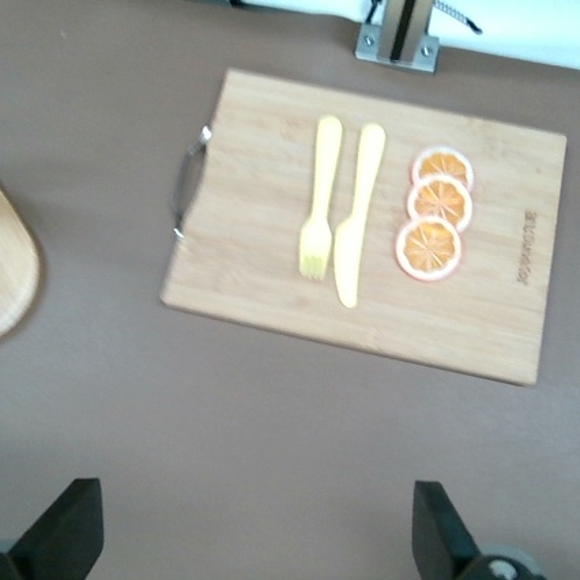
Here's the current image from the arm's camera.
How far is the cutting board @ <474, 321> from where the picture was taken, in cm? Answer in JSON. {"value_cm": 45.5}
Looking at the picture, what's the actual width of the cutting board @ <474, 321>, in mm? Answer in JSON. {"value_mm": 324}
